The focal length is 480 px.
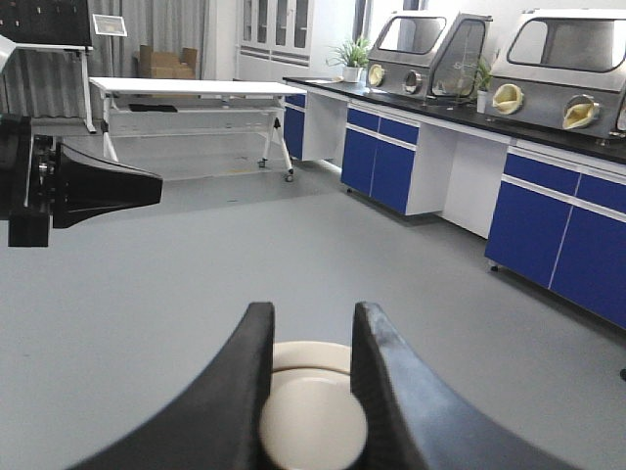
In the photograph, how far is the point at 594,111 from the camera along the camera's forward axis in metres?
2.162

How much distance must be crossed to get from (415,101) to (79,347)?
2386mm

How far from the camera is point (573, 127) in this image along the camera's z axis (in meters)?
2.251

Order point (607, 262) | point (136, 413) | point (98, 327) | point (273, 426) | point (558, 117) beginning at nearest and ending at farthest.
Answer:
point (273, 426)
point (136, 413)
point (98, 327)
point (607, 262)
point (558, 117)

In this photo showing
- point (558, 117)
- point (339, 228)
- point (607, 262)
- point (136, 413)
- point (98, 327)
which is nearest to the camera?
point (136, 413)

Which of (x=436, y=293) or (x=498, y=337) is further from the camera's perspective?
(x=436, y=293)

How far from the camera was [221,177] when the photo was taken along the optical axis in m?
3.937

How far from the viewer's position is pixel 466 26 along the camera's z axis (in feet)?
10.056

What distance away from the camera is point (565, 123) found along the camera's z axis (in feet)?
7.487

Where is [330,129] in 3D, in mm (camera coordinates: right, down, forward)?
(163, -765, 4198)

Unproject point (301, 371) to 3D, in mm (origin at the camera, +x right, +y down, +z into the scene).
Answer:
(-2, 35, 110)

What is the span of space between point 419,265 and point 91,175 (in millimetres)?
2445

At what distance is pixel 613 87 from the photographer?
2.091 metres

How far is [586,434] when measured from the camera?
5.172 ft

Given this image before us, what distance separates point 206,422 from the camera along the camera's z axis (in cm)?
7.5

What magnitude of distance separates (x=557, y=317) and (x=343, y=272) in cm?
101.1

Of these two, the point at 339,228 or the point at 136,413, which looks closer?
the point at 136,413

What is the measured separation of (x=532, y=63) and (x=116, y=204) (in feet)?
8.882

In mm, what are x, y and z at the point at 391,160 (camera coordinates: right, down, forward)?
(527, -380, 3178)

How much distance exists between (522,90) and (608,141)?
1.594ft

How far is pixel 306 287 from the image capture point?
231.7cm

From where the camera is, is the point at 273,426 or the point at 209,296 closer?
the point at 273,426

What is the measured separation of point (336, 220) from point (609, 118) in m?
1.612
